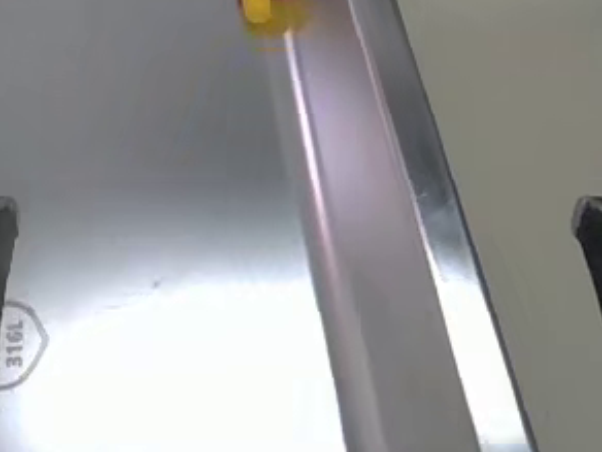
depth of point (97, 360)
Its depth is about 165mm.
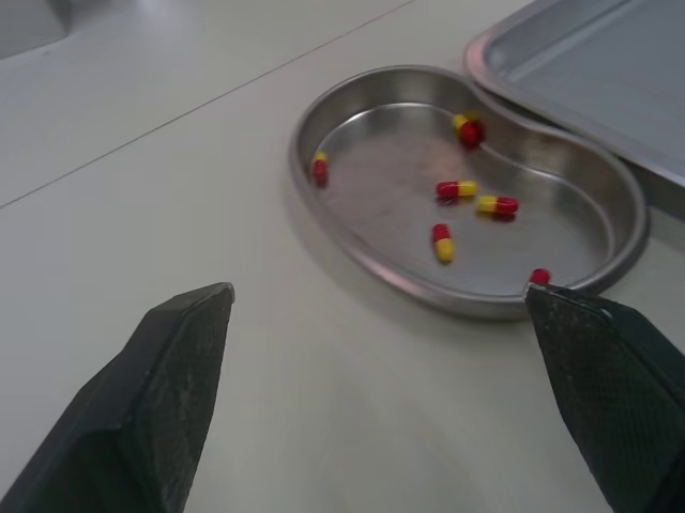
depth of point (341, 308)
Its depth is about 181mm.
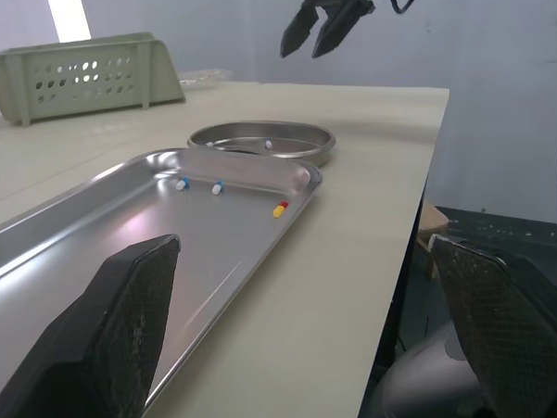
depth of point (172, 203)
Its depth is about 329mm.
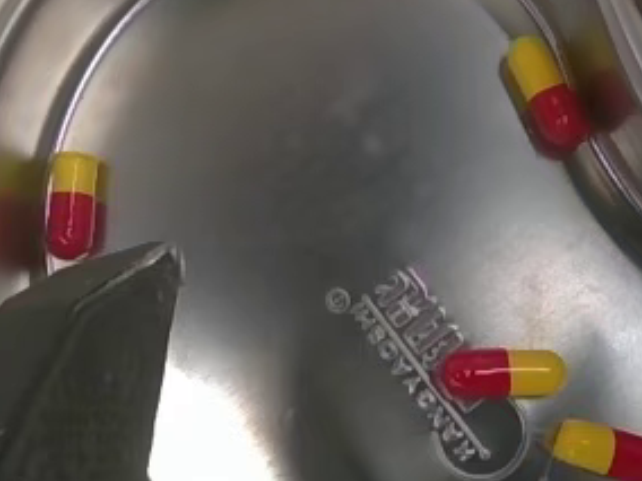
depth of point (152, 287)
Its depth is about 96mm.
